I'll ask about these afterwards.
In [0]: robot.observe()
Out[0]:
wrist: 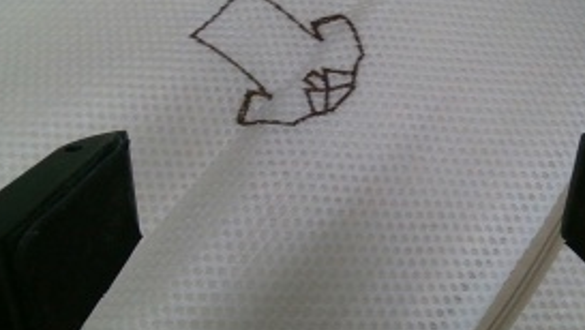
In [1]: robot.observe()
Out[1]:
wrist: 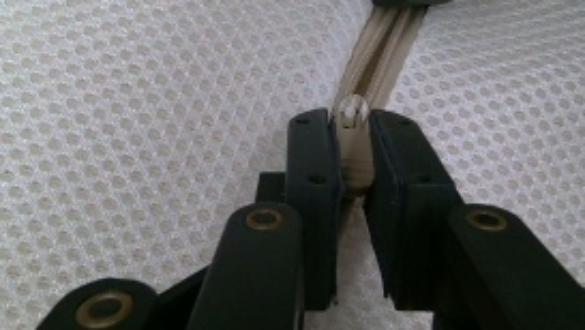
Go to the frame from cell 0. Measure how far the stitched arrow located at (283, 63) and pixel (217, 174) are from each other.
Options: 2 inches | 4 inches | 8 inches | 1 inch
2 inches
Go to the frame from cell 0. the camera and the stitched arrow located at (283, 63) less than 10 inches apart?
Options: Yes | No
Yes
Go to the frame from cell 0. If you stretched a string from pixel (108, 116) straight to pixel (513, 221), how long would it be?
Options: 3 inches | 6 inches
6 inches
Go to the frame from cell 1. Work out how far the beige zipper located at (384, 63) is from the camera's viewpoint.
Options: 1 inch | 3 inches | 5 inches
5 inches
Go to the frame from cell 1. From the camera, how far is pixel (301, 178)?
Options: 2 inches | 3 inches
3 inches
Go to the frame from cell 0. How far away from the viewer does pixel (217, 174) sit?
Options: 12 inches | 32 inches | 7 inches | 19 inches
7 inches
